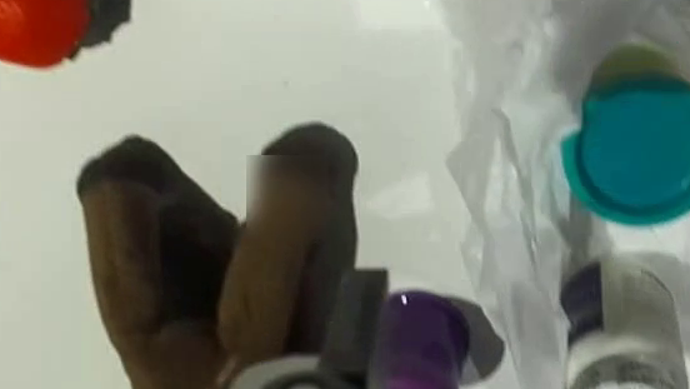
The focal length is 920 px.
Quick one: depth of the spot at (193,85) in mm?
362 mm
The spot at (394,190): less than 790 mm from camera?
yes
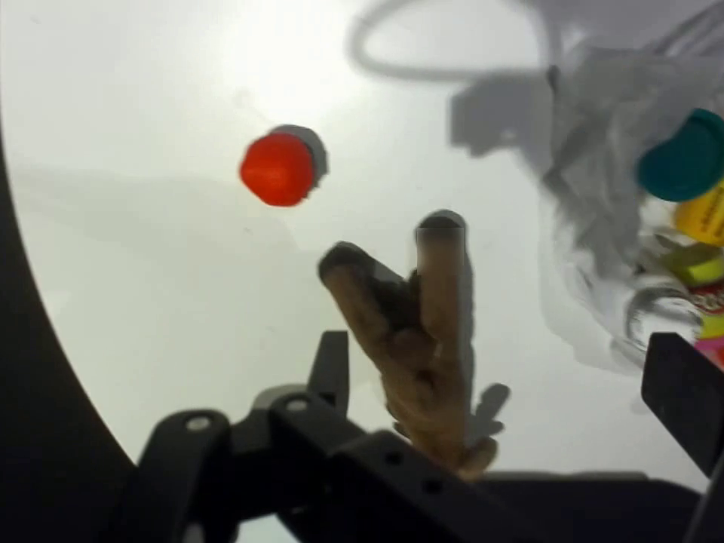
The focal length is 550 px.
Quick one: depth of the spot at (574,128) in mm?
334 mm
The spot at (385,359): less than 800 mm from camera?
yes
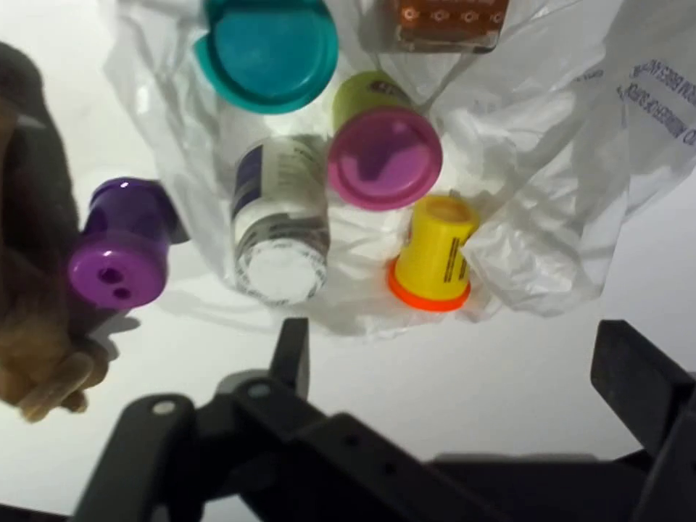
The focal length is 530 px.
Quick one: depth of the spot at (109,43) in mm?
234 mm
The spot at (344,249): less than 200 mm from camera?
no
